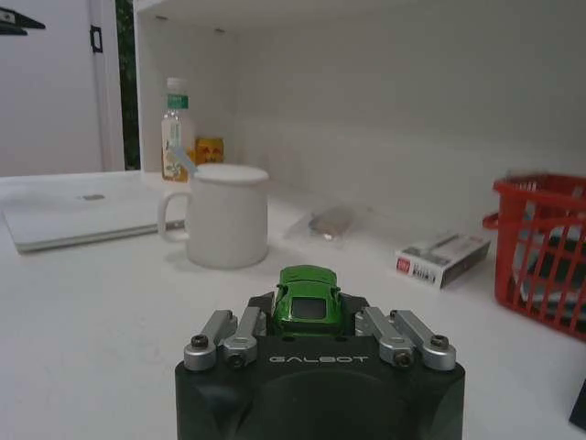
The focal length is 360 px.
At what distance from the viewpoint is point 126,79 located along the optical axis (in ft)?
7.464

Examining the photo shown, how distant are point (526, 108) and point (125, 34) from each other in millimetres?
2407

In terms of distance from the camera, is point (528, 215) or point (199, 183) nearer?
point (528, 215)

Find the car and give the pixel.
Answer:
(309, 296)

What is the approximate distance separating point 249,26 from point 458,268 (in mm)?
670

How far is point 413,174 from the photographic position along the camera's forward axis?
0.569m

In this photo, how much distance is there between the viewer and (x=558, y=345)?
0.946 ft

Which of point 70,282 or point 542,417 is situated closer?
point 542,417

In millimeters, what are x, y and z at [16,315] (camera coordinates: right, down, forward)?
(-209, 71, 273)

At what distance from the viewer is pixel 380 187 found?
2.042 feet

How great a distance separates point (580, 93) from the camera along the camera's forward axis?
398mm

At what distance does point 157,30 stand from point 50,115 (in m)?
1.735

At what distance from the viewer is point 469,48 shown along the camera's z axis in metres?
0.480

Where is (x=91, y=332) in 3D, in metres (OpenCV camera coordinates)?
(-0.145, 0.080, 0.261)

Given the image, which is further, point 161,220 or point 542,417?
point 161,220

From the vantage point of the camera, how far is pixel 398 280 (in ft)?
1.261

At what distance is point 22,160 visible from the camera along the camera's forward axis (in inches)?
80.58

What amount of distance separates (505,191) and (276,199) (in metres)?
0.435
